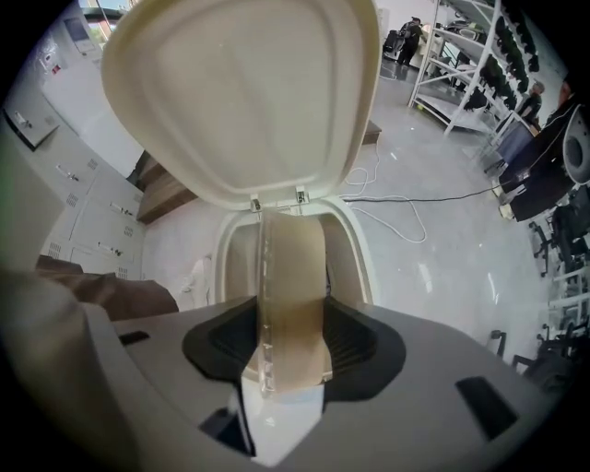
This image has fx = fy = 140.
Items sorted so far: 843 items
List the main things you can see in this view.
I can see an open cream bin with its lid raised, a tan object in a gripper, pale lockers, white shelving, cables on the floor and some people in the background.
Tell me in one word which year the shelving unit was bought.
Unknown
How far away does point x=396, y=297 sit from the point where this was shot? (in cm)
46.0
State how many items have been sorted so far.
So far, 843 items have been sorted.
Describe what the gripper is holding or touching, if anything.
The gripper is holding a tan, block-like object with a translucent edge between its black fingers.
